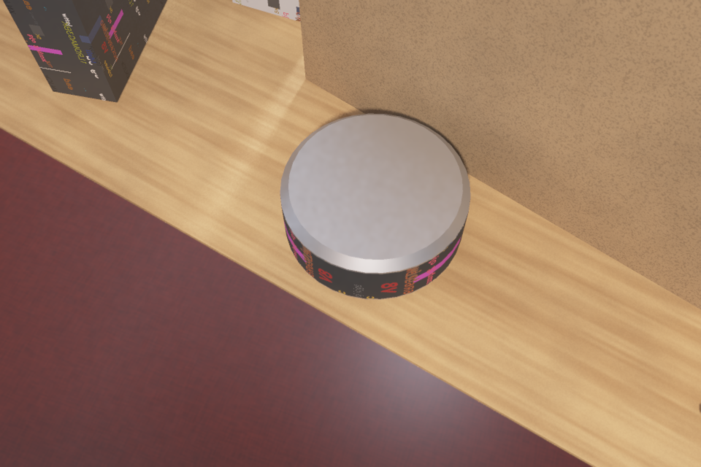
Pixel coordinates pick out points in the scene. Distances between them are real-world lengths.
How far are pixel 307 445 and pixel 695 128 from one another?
1054 mm

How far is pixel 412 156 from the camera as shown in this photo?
12.62 inches

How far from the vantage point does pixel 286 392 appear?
125.3 cm

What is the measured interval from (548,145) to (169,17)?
0.776 ft

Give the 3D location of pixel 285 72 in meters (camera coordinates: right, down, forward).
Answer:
(-0.036, -0.089, 0.393)

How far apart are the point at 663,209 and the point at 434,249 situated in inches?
3.70

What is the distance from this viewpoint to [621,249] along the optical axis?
32.5 cm

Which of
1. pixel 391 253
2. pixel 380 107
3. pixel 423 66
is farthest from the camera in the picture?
pixel 380 107

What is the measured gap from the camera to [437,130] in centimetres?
34.8

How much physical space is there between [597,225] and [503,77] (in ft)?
0.28

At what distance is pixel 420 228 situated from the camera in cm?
30.2

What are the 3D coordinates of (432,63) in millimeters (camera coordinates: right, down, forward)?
(36, -75, 314)

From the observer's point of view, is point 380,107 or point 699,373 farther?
point 380,107

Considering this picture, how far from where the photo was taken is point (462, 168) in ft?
1.05

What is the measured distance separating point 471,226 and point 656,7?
0.462 ft

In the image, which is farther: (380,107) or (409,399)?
(409,399)

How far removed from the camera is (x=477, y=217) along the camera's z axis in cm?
34.5

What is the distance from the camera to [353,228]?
0.991 feet

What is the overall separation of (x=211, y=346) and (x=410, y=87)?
103.8 cm

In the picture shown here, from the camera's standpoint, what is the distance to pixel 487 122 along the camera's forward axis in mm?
320

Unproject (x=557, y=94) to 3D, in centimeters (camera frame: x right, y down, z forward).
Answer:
(8.2, -5.5, 28.0)

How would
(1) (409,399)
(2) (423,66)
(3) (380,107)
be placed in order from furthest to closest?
1. (1) (409,399)
2. (3) (380,107)
3. (2) (423,66)

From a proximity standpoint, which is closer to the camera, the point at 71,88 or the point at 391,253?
the point at 391,253
